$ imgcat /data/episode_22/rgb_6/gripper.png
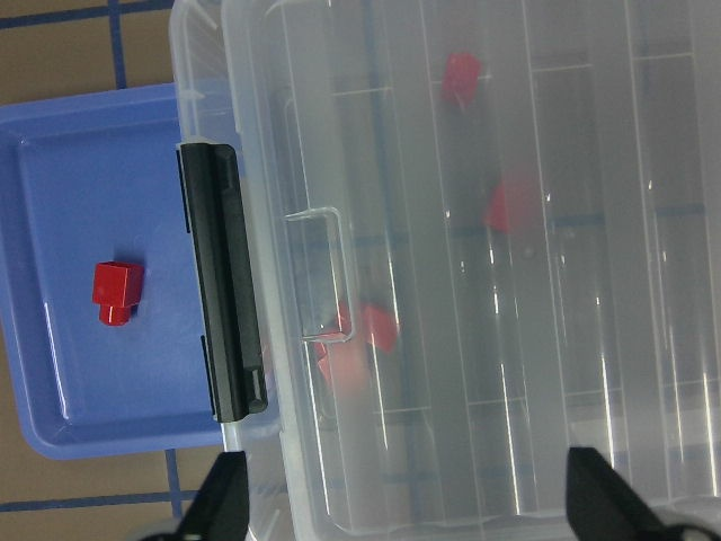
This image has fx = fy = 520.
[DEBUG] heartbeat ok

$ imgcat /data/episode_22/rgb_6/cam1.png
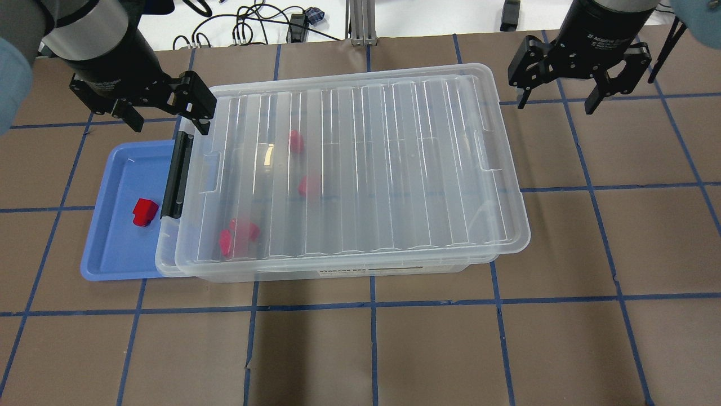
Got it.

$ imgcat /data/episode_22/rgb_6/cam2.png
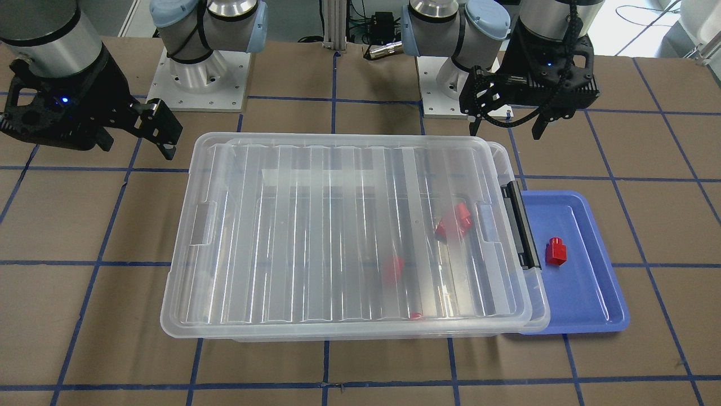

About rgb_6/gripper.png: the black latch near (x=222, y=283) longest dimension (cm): 17.3
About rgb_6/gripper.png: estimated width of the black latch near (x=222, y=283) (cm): 3.2
